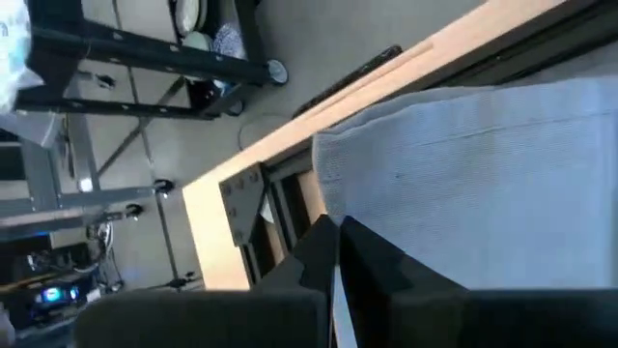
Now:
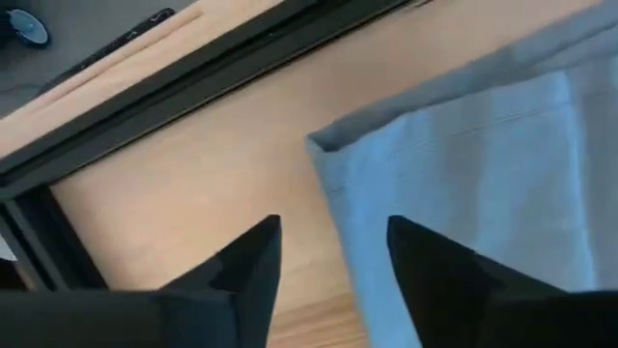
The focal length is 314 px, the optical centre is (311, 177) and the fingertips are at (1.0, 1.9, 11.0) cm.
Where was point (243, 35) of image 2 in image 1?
[469, 60]
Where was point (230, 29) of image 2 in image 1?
[458, 56]
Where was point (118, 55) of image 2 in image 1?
[360, 83]
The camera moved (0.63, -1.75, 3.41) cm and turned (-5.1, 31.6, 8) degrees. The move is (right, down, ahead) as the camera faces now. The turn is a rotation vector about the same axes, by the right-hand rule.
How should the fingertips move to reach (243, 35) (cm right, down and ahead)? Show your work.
In image 1: (469, 60)
Lens distortion: small, but the point shifts too little to triangulate reliably
Estimated depth ≈ 13.3 cm
Right of the camera = (x - centre x) × depth / focal length = (243 - 311) × 13.3 / 314 = -2.9 cm
Down from the camera = (y - centre y) × depth / focal length = (35 - 177) × 13.3 / 314 = -6.0 cm
Offset = (right, down, depth) - fingertips = (-2.9, -6.0, 13.3) - (1.0, 1.9, 11.0) = (-3.9, -7.9, 2.3) cm
Between the fingers? no
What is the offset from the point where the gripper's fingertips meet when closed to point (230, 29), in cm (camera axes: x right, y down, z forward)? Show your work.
In image 1: (458, 56)
Lens distortion: small
Corrected for the turn = (458, 56) rotated by (5.1, -31.6, -8) degrees = (258, 26)
Parallax in x = 258 - 230 = 28 px
Pixels from centre = 258 - 311 = -53 px
Depth = (focal length × move right - pixels from centre × move ahead) / parallax = (314 × 0.63 - (-53) × 3.41) / 28 = (197.82 - (-180.73)) / 28 = 378.55 / 28 = 13.5 cm
Right of the camera = (x - centre x) × depth / focal length = (230 - 311) × 13.5 / 314 = -3.5 cm
Down from the camera = (y - centre y) × depth / focal length = (29 - 177) × 13.5 / 314 = -6.4 cm
Offset = (right, down, depth) - fingertips = (-3.5, -6.4, 13.5) - (1.0, 1.9, 11.0) = (-4.5, -8.3, 2.5) cm
Between the fingers? no
